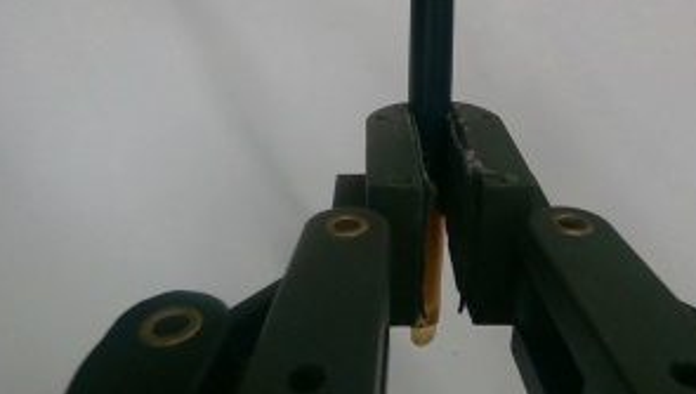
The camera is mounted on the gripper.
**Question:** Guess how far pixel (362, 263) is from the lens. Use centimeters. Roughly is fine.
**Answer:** About 7 cm.

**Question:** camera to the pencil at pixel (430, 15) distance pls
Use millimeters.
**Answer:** About 85 mm.

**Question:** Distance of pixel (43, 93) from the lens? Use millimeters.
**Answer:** About 173 mm.

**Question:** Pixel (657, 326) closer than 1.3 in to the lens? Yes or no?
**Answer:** No.

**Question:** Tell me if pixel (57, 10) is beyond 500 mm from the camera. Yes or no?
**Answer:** No.

